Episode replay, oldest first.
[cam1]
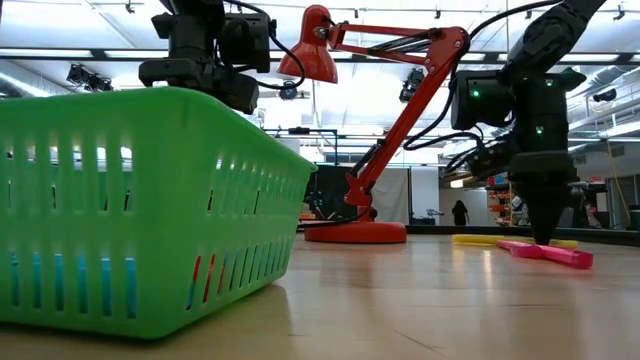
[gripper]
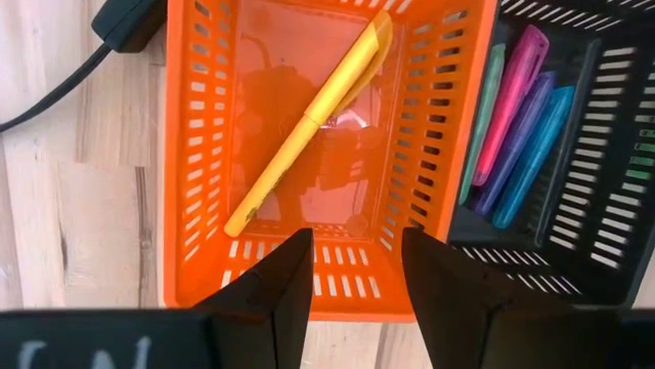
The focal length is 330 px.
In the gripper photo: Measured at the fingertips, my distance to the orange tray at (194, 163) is 7.4 cm.
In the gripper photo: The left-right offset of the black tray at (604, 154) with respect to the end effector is 14.2 cm to the right.
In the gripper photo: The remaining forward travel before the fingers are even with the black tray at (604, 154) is 8.1 cm.
